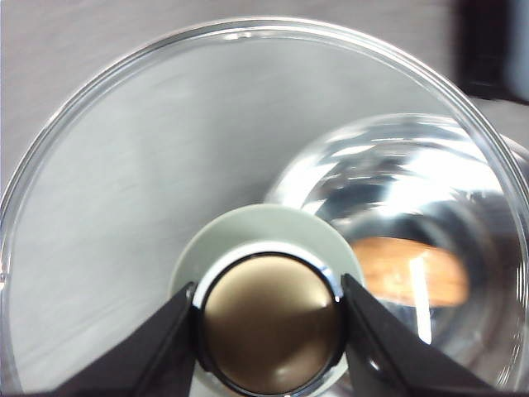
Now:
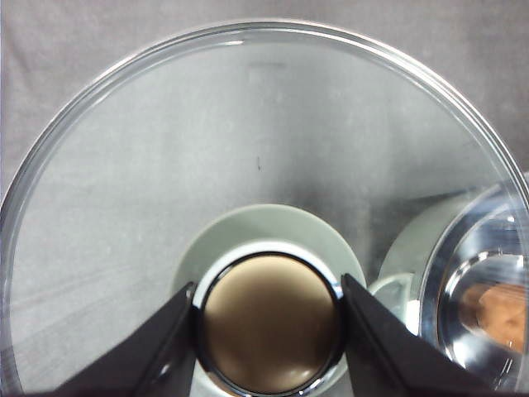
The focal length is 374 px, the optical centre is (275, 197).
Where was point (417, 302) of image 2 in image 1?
hidden
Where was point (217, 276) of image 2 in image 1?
moved
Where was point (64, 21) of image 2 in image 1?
out of view
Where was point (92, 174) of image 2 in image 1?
out of view
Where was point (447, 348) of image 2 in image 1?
hidden
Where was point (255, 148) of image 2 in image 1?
[124, 167]
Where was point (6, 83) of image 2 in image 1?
out of view
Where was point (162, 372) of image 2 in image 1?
on the gripper
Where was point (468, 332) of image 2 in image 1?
hidden
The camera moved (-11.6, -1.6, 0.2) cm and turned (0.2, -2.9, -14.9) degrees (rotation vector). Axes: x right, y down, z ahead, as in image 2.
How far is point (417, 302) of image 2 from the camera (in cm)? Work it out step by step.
Same point in image 1: hidden, so can't triangulate
Depth ~ 29.6 cm
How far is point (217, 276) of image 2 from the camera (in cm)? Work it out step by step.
Same point in image 1: it moved, so can't triangulate
Depth ~ 10.7 cm
